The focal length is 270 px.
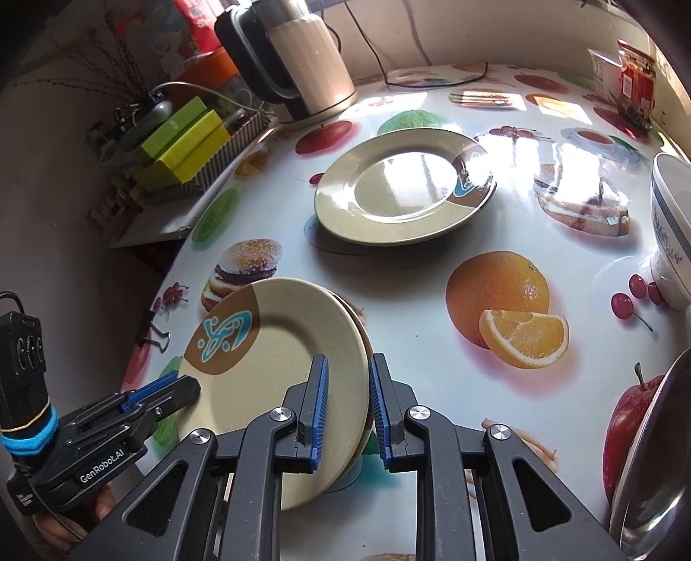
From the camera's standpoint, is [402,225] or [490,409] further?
[402,225]

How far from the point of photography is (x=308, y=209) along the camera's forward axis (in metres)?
0.237

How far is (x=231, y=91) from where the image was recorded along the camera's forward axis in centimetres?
41.6

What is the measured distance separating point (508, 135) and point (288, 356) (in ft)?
0.925

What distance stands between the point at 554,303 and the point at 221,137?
563 mm

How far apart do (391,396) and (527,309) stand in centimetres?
9.9

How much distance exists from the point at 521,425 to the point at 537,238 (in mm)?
118

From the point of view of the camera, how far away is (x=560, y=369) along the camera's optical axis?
0.102 meters

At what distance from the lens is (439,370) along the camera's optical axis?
131 millimetres

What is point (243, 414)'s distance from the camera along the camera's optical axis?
5.69 inches

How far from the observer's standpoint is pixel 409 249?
17.4 cm

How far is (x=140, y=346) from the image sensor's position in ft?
0.839

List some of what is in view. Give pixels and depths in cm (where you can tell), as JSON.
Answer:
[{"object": "tray", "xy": [207, 168], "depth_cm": 37.6}, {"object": "steel bowl", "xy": [652, 466]}, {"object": "kettle", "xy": [298, 61]}]

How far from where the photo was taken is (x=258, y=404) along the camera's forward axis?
144 millimetres

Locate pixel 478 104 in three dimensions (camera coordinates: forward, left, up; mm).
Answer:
(239, -168, 237)

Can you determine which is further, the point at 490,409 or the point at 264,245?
the point at 264,245

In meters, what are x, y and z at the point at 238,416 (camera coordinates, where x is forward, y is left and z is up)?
(0.145, 0.067, -0.078)
